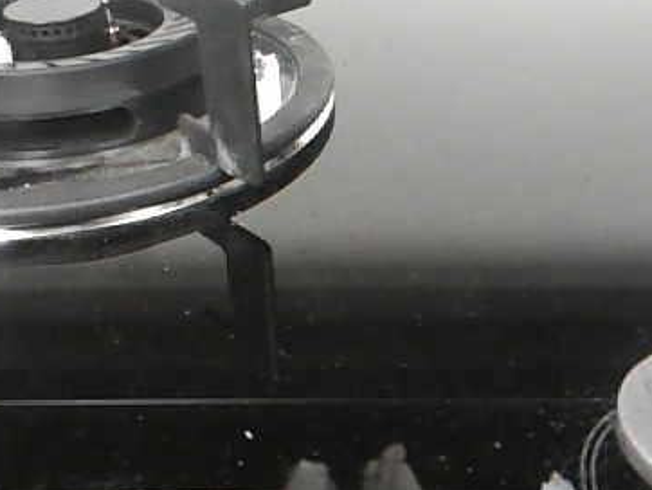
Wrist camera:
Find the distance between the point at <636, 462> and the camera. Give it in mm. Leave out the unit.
157
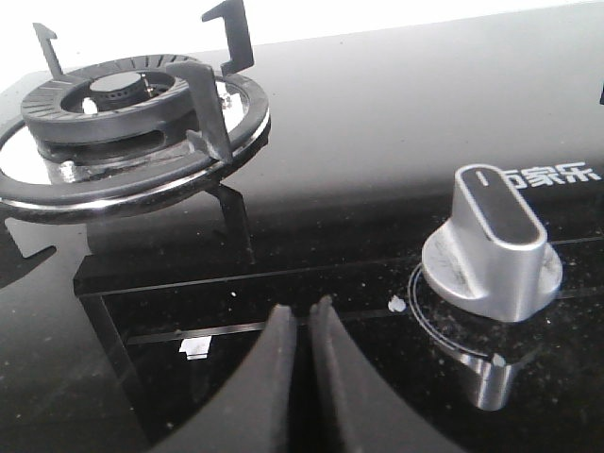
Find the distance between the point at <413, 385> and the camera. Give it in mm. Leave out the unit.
141
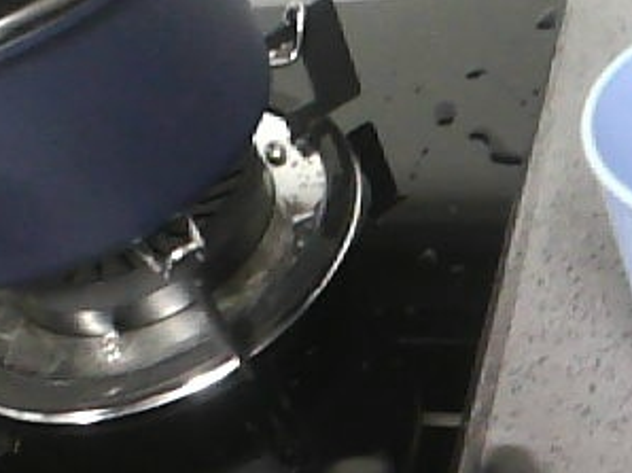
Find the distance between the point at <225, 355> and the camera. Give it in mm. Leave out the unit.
374
